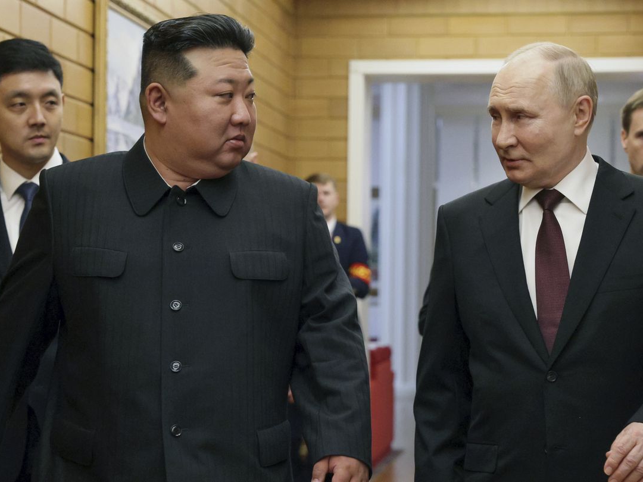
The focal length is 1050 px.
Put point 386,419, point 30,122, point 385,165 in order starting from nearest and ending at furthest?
point 30,122
point 386,419
point 385,165

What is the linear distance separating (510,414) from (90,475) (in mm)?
795

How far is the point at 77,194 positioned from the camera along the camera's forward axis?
2.06 metres

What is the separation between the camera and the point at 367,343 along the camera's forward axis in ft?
23.5

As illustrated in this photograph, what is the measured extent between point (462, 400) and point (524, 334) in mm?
241

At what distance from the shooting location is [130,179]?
6.81ft

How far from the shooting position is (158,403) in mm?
1941

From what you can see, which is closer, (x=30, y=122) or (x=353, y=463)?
(x=353, y=463)

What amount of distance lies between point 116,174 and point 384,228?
8.32m

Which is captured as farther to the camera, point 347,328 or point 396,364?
point 396,364

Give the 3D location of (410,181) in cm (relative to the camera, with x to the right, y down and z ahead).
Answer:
(89, -60, 1055)

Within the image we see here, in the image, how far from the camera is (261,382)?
6.55 feet

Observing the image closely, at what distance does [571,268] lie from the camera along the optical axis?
201 cm

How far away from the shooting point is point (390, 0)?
23.1ft

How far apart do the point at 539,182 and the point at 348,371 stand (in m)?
0.52

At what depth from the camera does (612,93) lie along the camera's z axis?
450 inches

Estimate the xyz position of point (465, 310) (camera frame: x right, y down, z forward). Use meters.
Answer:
(0.29, 0.14, 2.08)

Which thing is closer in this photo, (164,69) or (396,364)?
(164,69)

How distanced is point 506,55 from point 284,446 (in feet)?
17.2

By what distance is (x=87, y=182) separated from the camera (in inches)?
81.9

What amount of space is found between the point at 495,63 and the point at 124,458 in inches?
213

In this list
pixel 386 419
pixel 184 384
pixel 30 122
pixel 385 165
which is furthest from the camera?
pixel 385 165

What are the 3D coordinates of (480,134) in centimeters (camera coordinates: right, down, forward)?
(178, -119, 1173)
